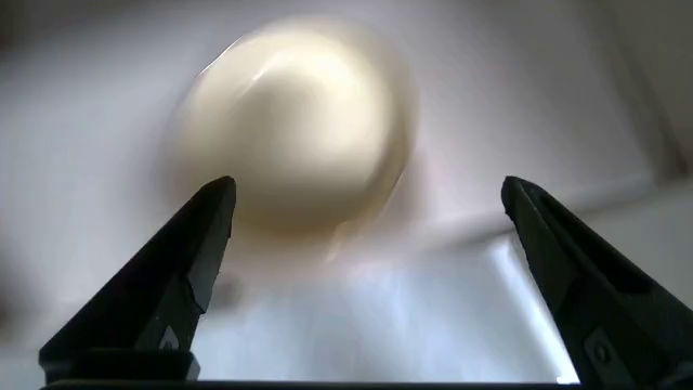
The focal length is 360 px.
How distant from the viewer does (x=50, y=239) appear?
25.6cm

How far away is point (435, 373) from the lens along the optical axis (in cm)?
54.7

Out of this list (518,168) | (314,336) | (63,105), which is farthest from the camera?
(314,336)

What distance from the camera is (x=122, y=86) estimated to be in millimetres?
273

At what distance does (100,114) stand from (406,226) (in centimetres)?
24.4

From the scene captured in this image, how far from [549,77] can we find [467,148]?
0.210 ft

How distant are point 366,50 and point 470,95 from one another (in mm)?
75

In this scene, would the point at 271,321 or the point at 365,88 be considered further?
the point at 271,321

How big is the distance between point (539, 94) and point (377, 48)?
0.11 metres

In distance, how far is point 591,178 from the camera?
195 millimetres

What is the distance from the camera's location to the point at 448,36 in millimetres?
233

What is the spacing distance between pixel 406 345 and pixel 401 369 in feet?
0.13

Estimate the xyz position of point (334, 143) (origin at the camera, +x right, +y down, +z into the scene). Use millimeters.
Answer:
(-7, -33, 233)

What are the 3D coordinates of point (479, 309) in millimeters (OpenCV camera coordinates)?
(211, 182, 559)

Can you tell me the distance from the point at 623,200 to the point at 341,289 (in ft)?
1.54

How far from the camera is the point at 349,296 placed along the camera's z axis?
60.1 cm

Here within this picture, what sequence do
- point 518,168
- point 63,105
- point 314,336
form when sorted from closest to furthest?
point 518,168
point 63,105
point 314,336

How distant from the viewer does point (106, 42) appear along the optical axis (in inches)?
11.07

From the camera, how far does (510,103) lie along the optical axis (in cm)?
21.5

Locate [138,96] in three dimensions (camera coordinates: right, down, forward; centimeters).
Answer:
(-15.7, -7.3, 26.9)

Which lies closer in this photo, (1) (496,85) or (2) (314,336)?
(1) (496,85)

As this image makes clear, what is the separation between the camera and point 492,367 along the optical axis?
538 mm

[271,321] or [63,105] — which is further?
[271,321]
